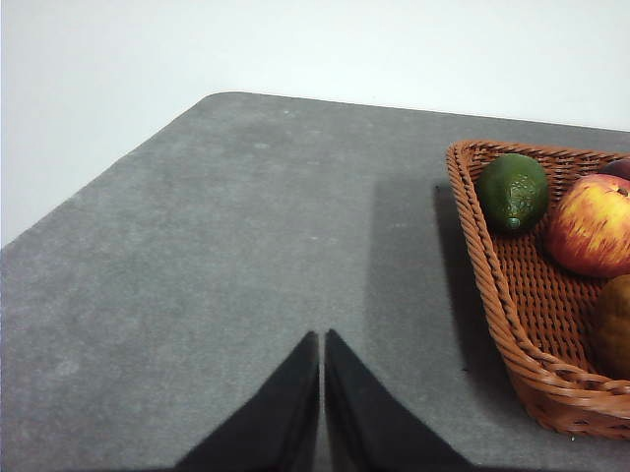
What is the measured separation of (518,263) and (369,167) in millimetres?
210

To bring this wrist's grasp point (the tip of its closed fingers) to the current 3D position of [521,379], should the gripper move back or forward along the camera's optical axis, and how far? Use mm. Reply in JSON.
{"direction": "forward", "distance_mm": 76}

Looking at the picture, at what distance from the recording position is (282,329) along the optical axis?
28.3 cm

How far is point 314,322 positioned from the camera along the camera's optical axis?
29.1 cm

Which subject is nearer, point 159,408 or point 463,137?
point 159,408

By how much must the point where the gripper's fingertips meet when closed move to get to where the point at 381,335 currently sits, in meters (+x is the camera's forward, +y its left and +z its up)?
(0.162, -0.037, -0.034)

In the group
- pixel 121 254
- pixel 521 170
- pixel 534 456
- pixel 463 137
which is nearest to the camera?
pixel 534 456

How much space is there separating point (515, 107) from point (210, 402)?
63.3 centimetres

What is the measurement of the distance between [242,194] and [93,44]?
0.452 meters

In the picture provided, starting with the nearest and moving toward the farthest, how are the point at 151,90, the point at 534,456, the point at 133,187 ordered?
1. the point at 534,456
2. the point at 133,187
3. the point at 151,90

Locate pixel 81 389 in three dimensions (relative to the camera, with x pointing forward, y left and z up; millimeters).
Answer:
(237, 127, -81)

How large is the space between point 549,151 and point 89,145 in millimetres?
717

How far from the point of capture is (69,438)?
0.214 meters

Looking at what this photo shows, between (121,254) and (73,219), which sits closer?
(121,254)

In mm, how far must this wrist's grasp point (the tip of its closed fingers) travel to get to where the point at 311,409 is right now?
25

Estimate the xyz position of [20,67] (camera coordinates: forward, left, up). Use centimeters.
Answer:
(71.2, 48.2, 27.1)

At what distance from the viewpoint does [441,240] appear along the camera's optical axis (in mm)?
383

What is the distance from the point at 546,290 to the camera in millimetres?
320

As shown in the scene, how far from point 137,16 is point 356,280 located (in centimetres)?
57.0

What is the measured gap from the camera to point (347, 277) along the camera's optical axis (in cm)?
33.2

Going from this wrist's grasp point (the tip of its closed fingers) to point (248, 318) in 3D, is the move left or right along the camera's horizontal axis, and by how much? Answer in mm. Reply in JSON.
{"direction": "left", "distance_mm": 49}

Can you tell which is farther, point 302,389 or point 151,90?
point 151,90

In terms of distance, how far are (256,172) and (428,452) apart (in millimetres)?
425

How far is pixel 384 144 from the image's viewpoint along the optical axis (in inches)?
22.45

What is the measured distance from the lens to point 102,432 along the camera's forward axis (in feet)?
0.714

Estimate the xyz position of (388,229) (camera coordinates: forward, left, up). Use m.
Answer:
(0.394, -0.058, 0.006)

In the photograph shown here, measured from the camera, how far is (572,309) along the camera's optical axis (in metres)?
0.304
